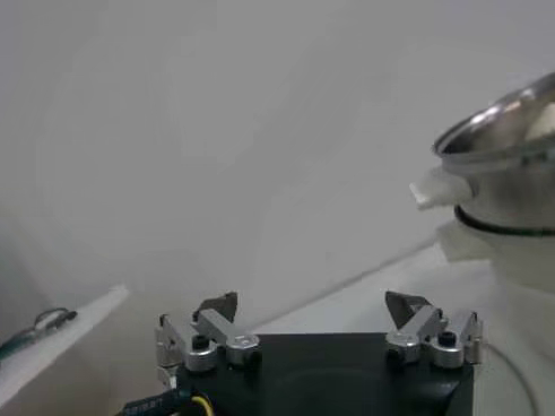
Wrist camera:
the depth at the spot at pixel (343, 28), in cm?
Roughly 64.1 centimeters
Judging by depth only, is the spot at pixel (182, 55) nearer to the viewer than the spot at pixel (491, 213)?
No
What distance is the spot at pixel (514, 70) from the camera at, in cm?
Roughly 63.0 centimeters
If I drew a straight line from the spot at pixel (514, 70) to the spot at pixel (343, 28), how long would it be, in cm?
Roughly 31.0 centimeters
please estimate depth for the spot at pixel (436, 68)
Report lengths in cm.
Roughly 64.0 centimeters
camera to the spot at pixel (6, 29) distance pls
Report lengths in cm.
Roughly 69.0 centimeters
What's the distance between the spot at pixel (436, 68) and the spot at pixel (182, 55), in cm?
Roughly 45.2 centimeters
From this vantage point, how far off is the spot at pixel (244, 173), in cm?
Roughly 70.1 centimeters
